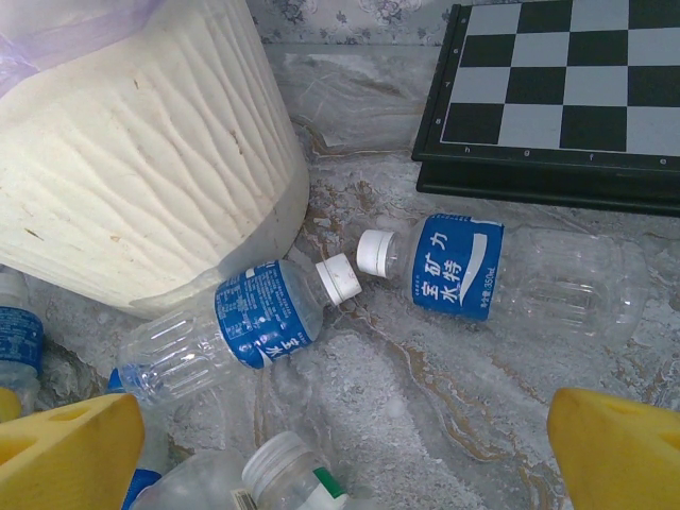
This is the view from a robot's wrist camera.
Which half, bottom or top, does the blue-labelled bottle at (x=546, y=281) occupy after the frame is given a three-quarter turn clockwise?
Top.
Turning the photo 90 degrees so its left edge becomes the bottom, would the blue-labelled bottle at (x=546, y=281) be below or above the gripper?
Above.
